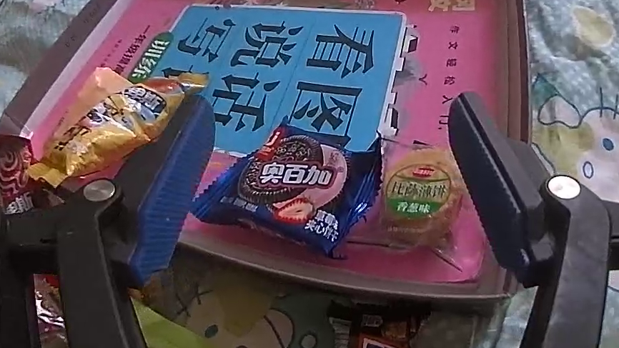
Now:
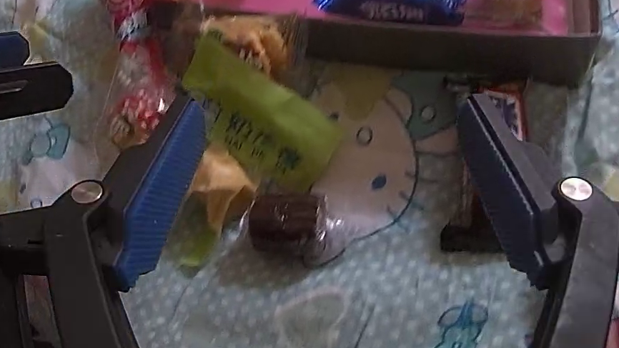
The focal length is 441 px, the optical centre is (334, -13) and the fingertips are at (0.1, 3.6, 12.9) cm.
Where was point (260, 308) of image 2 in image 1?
out of view
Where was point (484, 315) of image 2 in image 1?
out of view
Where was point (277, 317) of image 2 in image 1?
out of view
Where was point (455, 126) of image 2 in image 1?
out of view
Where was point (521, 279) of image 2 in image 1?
out of view
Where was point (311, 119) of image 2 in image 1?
[182, 341]
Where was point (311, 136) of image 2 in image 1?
out of view
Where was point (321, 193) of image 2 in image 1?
out of view
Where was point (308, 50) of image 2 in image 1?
[183, 262]
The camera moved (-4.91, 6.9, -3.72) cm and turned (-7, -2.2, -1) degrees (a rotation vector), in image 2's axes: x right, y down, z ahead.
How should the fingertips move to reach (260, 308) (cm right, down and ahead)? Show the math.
Match in image 1: out of view, so can't triangulate
Estimated depth ≈ 13.7 cm
Right of the camera ≈ -2.9 cm
Down from the camera ≈ 12.5 cm
Offset = (right, down, depth) − fingertips = (-2.9, 12.5, 13.7) − (0.1, 3.6, 12.9) = (-3.0, 8.9, 0.8) cm
Between the fingers? no
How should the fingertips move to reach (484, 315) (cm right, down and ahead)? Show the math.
Match in image 1: out of view, so can't triangulate
Estimated depth ≈ 11.9 cm
Right of the camera ≈ 5.4 cm
Down from the camera ≈ 11.8 cm
Offset = (right, down, depth) − fingertips = (5.4, 11.8, 11.9) − (0.1, 3.6, 12.9) = (5.3, 8.2, -1.0) cm
Between the fingers? no
